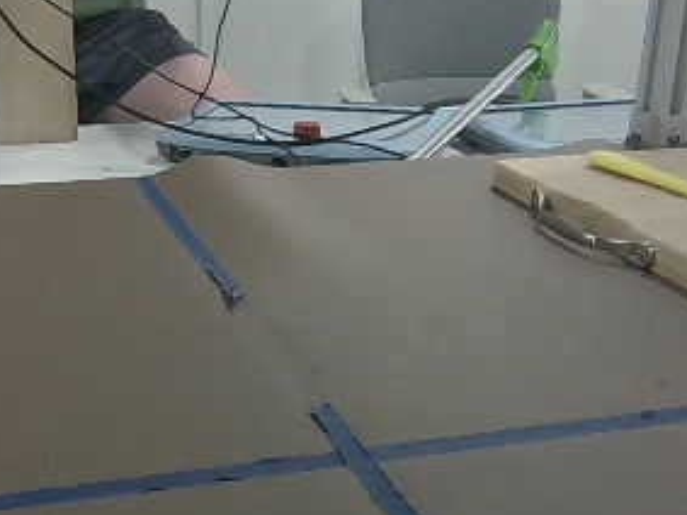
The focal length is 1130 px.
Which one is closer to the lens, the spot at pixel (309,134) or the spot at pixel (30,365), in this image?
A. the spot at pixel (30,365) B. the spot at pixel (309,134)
A
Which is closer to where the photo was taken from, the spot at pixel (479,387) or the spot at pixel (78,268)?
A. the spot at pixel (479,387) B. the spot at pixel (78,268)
A
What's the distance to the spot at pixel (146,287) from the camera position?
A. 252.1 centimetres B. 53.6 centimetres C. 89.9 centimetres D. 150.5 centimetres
B
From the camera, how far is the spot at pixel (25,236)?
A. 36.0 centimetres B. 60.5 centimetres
B
